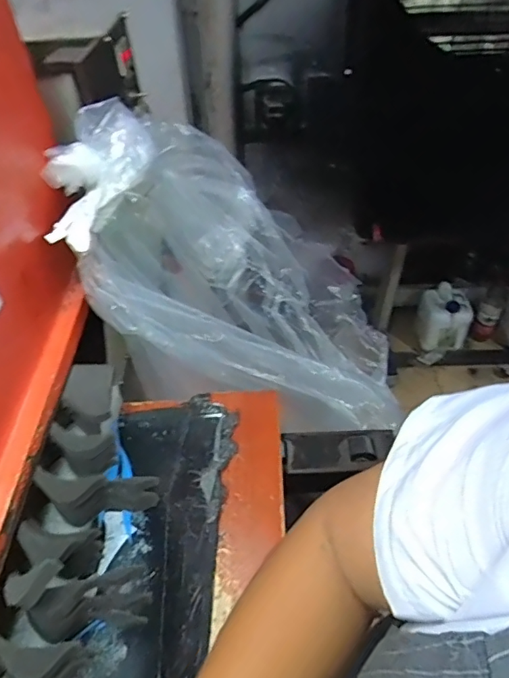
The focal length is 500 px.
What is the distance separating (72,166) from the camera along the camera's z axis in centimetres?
58.9

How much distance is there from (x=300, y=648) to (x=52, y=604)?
245 millimetres

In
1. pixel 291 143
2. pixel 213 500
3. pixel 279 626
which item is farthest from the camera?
pixel 291 143

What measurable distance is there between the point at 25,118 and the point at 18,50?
70mm

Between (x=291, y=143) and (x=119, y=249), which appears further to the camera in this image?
(x=291, y=143)

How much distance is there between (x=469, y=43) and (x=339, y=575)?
167.3 centimetres

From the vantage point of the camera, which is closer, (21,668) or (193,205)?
(21,668)

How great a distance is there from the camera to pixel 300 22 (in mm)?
1424

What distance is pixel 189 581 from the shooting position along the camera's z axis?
0.508m

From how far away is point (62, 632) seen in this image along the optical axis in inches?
18.35

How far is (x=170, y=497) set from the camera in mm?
582

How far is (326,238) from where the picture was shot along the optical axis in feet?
6.959

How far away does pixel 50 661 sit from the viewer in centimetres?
41.5

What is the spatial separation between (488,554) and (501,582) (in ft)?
0.068

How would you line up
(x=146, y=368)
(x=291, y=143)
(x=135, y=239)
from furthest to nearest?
1. (x=291, y=143)
2. (x=146, y=368)
3. (x=135, y=239)

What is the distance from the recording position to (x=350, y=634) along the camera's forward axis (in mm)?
333

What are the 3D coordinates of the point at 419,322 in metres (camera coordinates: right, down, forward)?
(0.661, -0.066, 1.978)

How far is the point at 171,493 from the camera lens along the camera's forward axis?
585 mm

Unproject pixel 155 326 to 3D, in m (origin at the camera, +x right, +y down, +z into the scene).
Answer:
(-0.122, -0.016, 0.614)

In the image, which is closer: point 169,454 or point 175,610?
point 175,610

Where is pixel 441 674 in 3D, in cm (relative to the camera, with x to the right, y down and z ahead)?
(8.3, 14.9, 22.2)

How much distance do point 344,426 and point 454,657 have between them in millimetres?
495

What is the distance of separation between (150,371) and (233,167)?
1.092 feet
